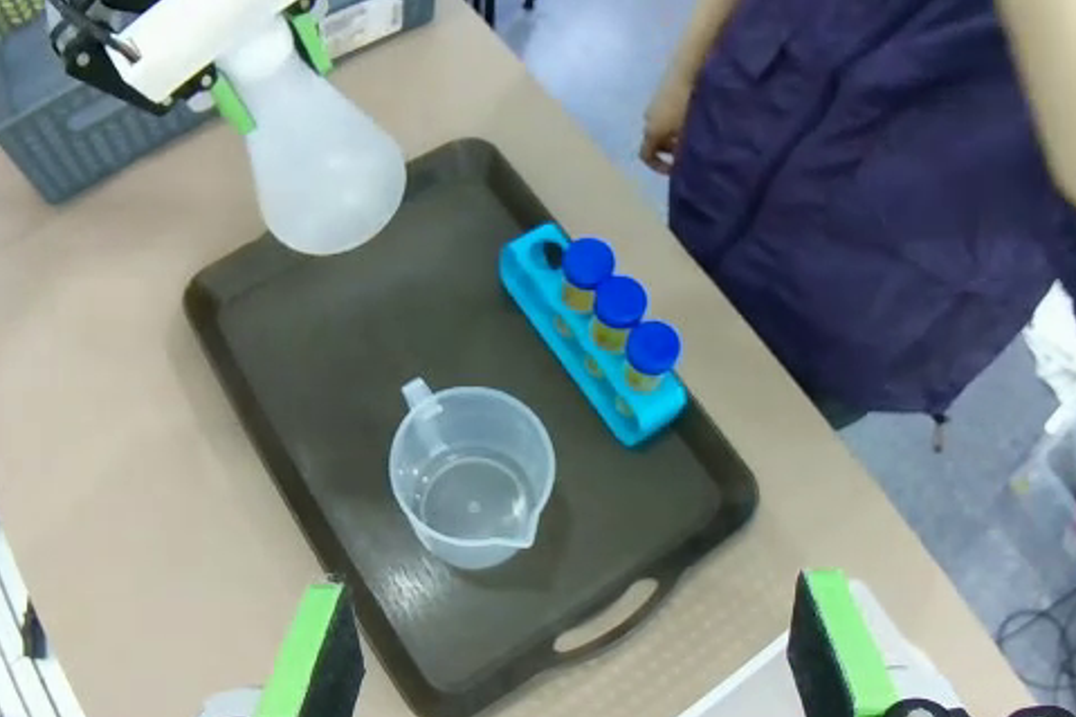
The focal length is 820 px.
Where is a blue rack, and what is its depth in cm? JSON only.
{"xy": [634, 416], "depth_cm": 55.6}
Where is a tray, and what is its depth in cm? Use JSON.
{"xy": [315, 340], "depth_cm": 61.0}
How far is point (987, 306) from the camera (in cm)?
56.7
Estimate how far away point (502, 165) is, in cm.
66.1
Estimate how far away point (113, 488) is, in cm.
55.1
